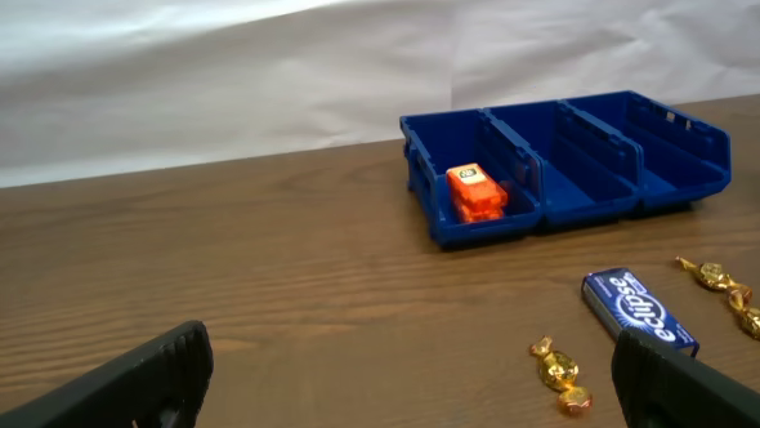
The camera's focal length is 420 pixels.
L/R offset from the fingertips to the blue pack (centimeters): 15.6 to the right
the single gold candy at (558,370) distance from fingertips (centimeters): 21.4
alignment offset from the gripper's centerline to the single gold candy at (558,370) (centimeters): 9.2 to the right, then 14.6 down
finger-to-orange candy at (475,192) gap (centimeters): 31.3
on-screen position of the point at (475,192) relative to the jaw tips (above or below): above
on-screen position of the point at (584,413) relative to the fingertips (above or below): below
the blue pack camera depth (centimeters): 29.2
